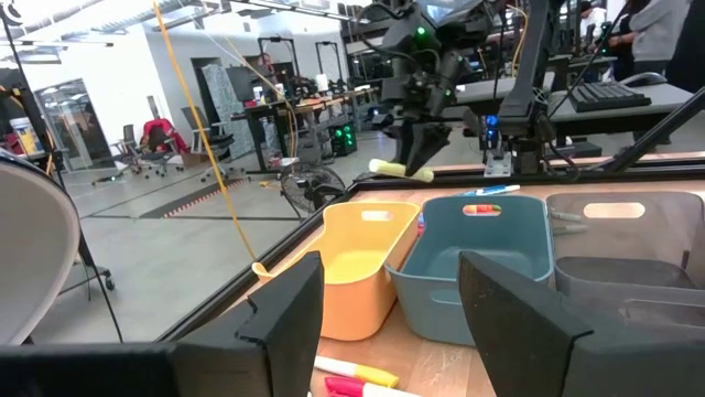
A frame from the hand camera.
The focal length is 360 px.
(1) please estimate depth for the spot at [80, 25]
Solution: 4.30 meters.
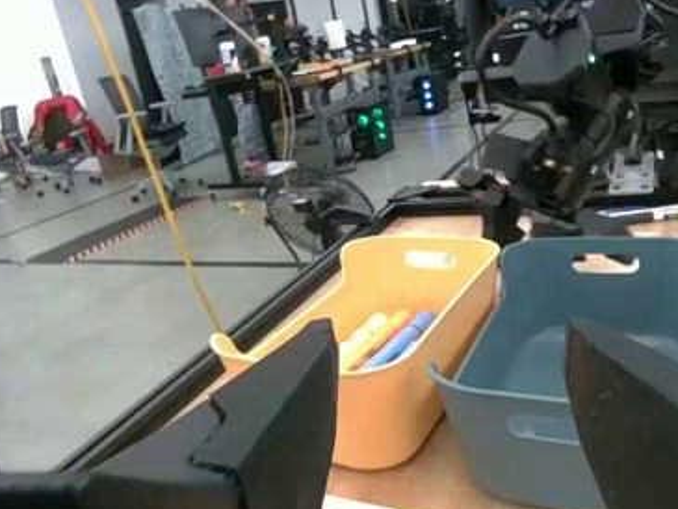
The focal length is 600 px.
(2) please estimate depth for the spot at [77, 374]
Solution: 2.23 meters.
